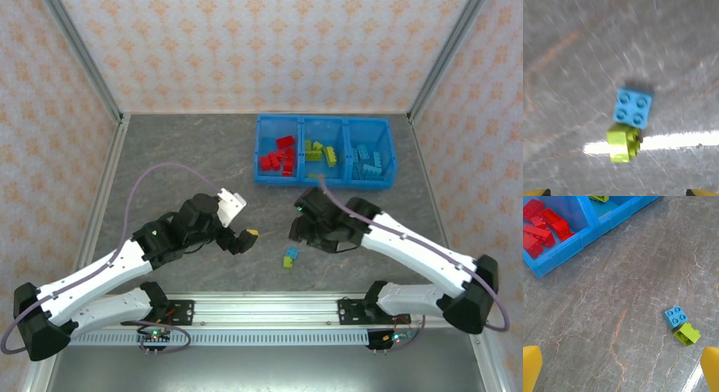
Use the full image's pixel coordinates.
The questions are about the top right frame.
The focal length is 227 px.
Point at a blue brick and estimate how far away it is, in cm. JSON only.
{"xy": [633, 108], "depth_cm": 21.0}
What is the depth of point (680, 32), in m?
0.198
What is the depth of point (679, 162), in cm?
23.1
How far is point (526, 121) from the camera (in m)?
0.276
